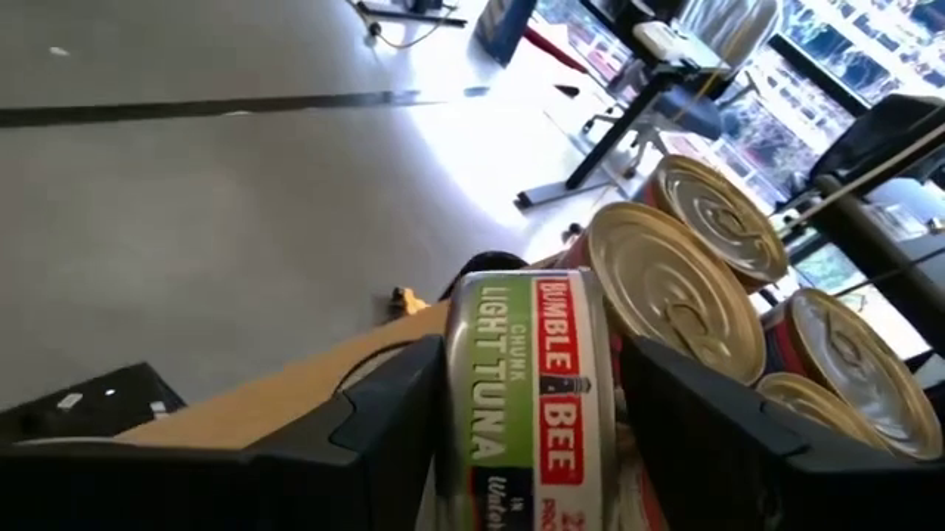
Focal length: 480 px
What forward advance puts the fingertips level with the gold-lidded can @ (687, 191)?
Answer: 15.5 centimeters.
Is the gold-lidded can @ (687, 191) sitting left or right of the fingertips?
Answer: Right.
